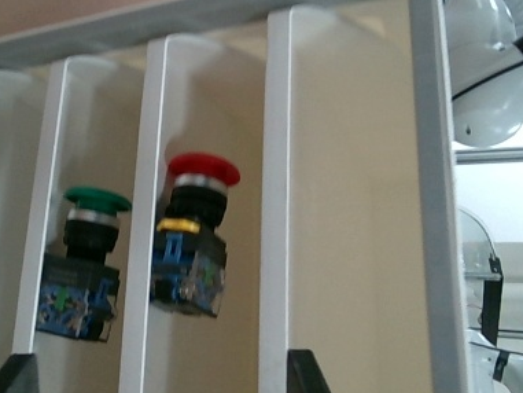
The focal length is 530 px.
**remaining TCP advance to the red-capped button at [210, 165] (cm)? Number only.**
11

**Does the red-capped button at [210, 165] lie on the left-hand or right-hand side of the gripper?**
right

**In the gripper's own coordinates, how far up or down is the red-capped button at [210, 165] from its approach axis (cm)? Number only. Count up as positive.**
6

